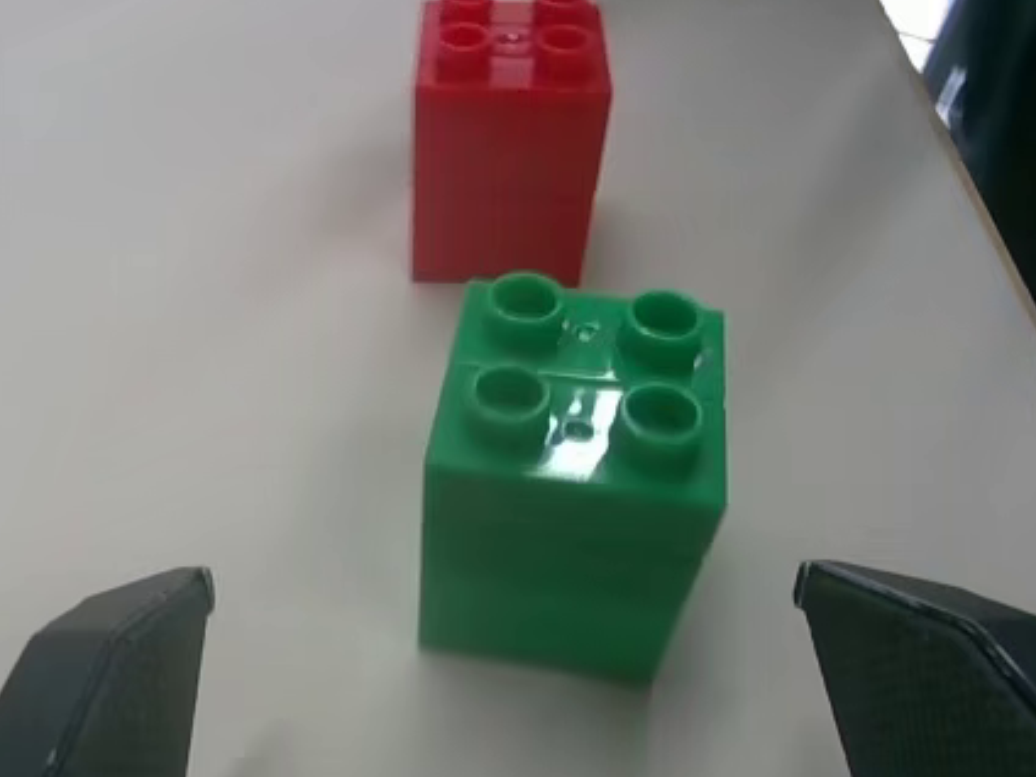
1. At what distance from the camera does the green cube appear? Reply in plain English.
The distance between the lens and the green cube is 103 millimeters.
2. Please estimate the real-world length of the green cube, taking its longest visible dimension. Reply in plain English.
Along its longest axis, the green cube measures 46 millimeters.
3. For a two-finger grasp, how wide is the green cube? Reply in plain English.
The true width of the green cube is 31 millimeters.
